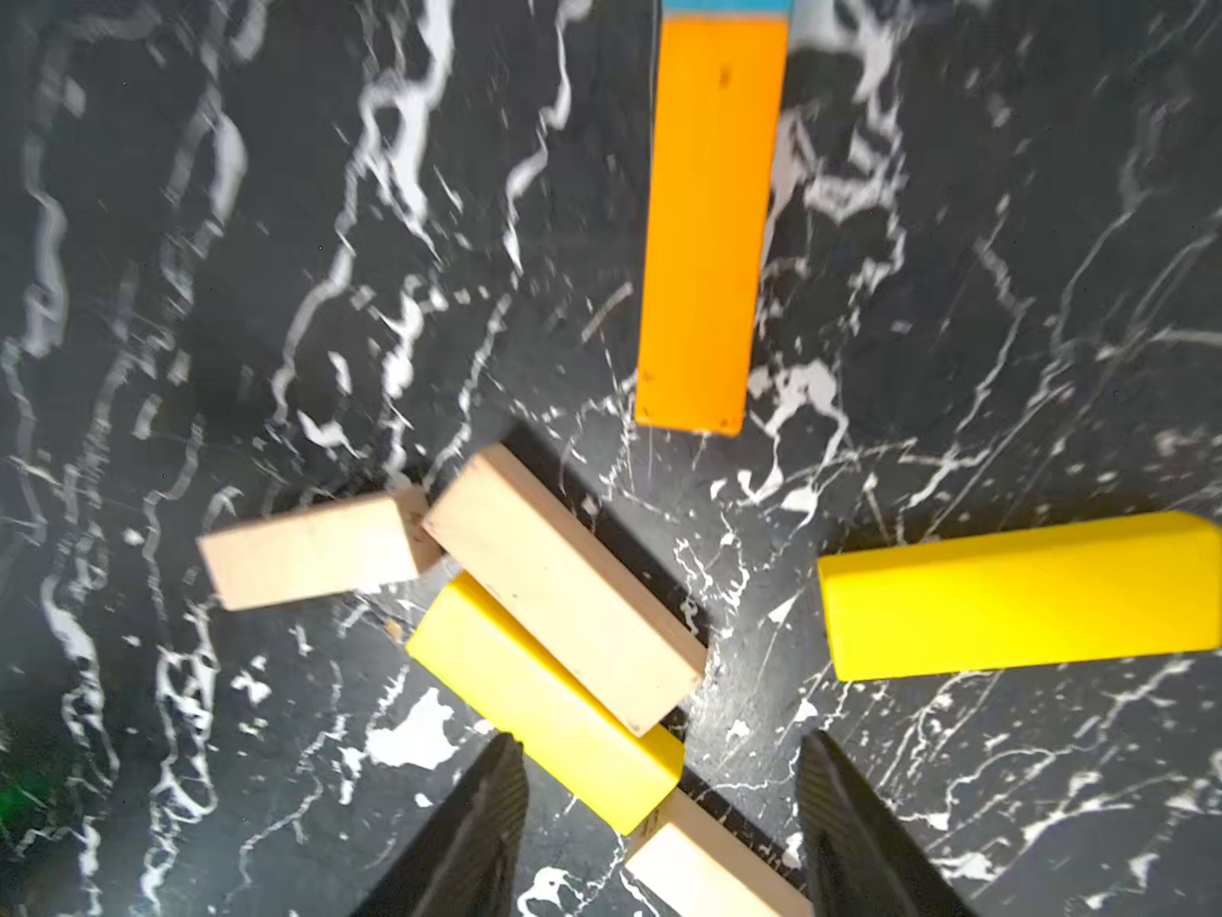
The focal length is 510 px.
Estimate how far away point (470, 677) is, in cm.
15.8
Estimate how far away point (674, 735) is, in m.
0.171
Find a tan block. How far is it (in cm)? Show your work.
Position in the image: (498, 520)
Edges: (456, 479), (679, 701)
Size in the image = √((679 − 456)² + (701 − 479)²) = 315 px
Physical size ≈ 8.8 cm
Depth = focal length × physical size / size in the image = 510 × 8.8 / 315 = 14.2 cm
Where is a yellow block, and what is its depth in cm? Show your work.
Position in the image: (1089, 590)
Edges: (1020, 532), (1032, 664)
Size in the image = √((1032 − 1020)² + (664 − 532)²) = 133 px
Physical size ≈ 3.3 cm
Depth = focal length × physical size / size in the image = 510 × 3.3 / 133 = 12.7 cm
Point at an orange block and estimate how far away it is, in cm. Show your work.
Position in the image: (722, 55)
Edges: (649, 216), (764, 225)
Size in the image = √((764 − 649)² + (225 − 216)²) = 115 px
Physical size ≈ 2.8 cm
Depth = focal length × physical size / size in the image = 510 × 2.8 / 115 = 12.4 cm
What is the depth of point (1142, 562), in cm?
12.3
